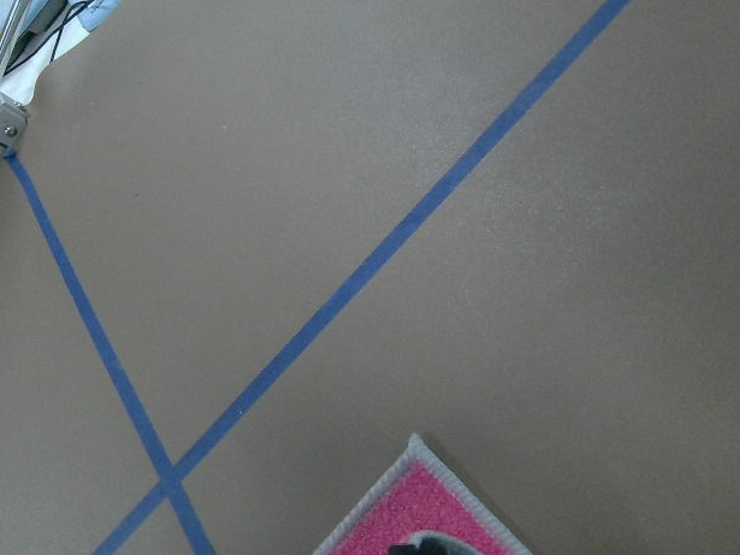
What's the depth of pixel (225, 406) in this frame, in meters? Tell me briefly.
Depth: 0.290 metres.

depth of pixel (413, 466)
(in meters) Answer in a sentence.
Its depth is about 0.233 metres.

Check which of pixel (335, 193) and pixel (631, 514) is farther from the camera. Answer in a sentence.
Pixel (335, 193) is the more distant one.

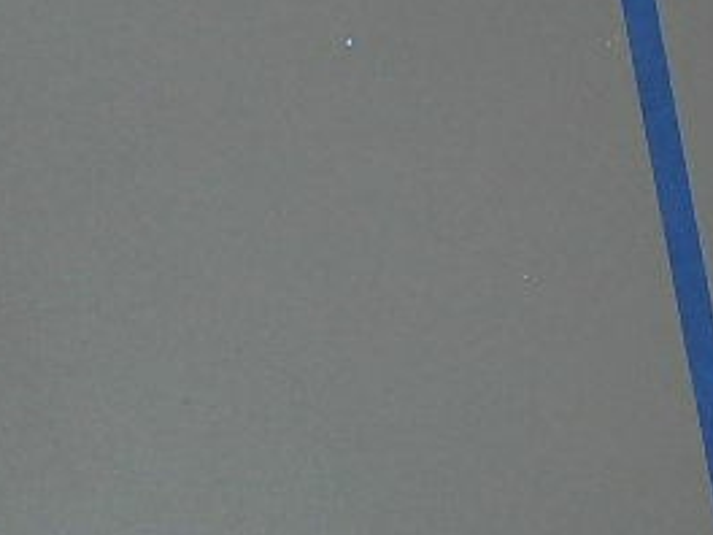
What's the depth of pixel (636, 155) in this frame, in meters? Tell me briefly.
Depth: 0.362 metres.

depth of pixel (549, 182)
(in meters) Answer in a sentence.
Its depth is about 0.367 metres.

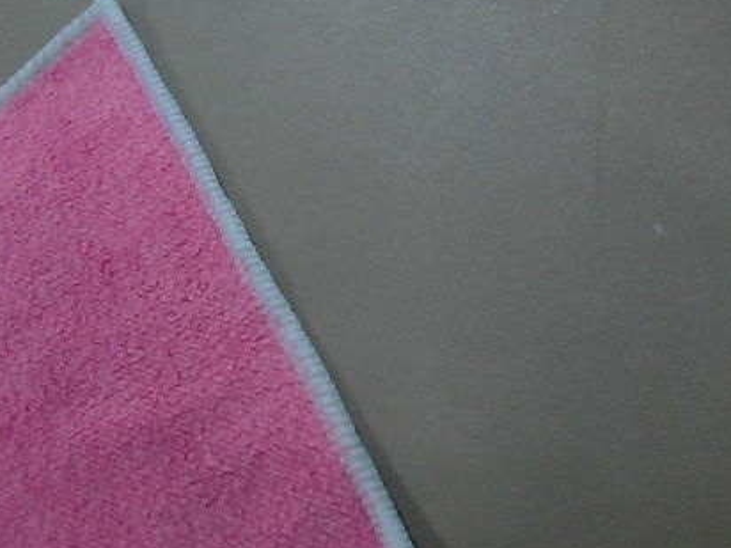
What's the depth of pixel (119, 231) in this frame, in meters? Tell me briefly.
Depth: 0.227 metres.

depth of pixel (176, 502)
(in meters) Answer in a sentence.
Its depth is about 0.198 metres.

